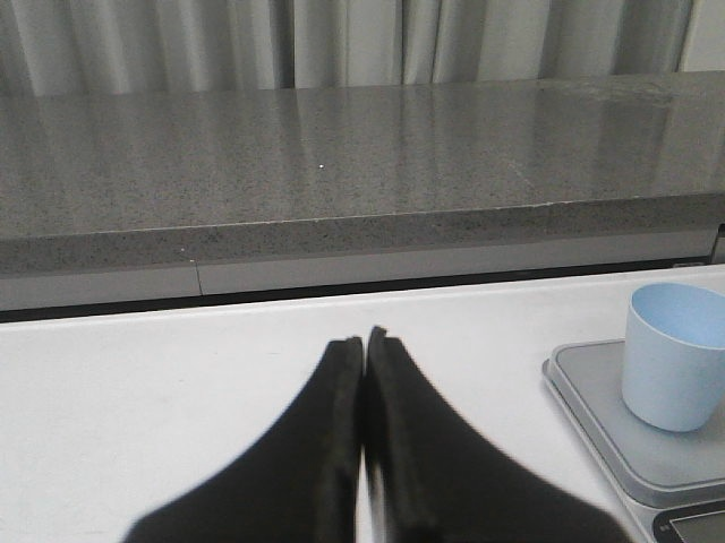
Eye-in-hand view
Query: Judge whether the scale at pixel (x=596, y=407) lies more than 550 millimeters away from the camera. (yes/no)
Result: No.
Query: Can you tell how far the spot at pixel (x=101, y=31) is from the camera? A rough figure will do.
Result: 1006 millimeters.
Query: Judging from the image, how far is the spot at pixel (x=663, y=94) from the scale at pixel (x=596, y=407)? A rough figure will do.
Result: 807 millimeters.
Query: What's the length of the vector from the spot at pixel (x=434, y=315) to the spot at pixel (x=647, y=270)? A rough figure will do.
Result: 276 millimeters.
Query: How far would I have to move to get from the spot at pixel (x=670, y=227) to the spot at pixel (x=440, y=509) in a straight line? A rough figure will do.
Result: 657 millimeters.
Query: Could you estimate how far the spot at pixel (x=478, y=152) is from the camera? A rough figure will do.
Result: 742 millimeters.
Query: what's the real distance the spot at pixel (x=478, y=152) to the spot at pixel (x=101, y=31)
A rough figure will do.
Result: 726 millimeters.
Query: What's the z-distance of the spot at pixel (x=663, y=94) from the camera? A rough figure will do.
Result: 1008 millimeters.
